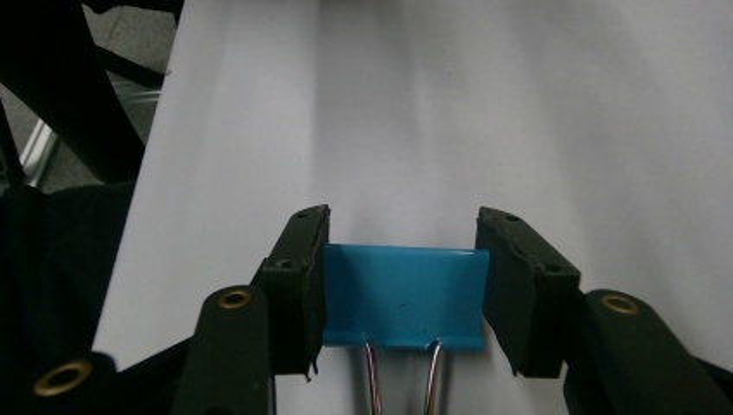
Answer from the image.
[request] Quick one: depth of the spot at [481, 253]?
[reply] Around 7.8 centimeters.
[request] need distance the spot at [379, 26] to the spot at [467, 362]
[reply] Around 14.9 centimeters.
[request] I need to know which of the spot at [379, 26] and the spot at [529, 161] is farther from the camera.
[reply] The spot at [379, 26].
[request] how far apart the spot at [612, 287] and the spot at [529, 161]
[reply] Around 4.9 centimeters.
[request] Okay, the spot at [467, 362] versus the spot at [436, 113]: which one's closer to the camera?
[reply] The spot at [467, 362].
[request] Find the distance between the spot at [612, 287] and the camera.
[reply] Around 11.1 centimeters.
